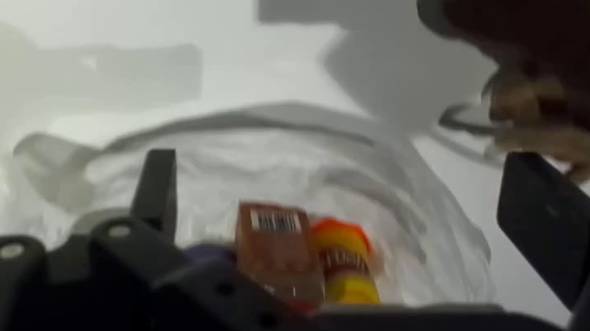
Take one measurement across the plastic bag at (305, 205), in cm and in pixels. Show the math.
True size ~ 31.8 cm
Edges: (10, 156), (483, 236)
Apparent size = sqrt((483 - 10)**2 + (236 - 156)**2) = 480 px
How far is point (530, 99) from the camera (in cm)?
35.6
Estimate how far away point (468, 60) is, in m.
0.363
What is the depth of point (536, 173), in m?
0.142
